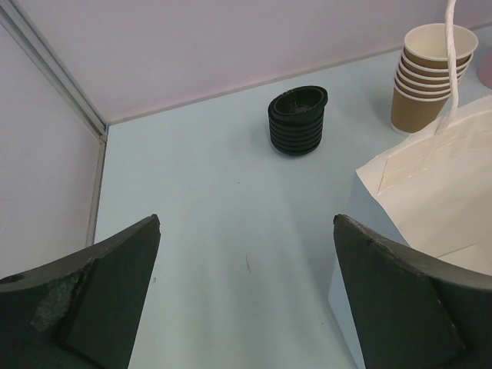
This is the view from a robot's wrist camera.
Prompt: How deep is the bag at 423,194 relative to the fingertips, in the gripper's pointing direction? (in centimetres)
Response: 7.9 cm

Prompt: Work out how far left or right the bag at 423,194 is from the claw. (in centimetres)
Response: 15.4 cm to the right

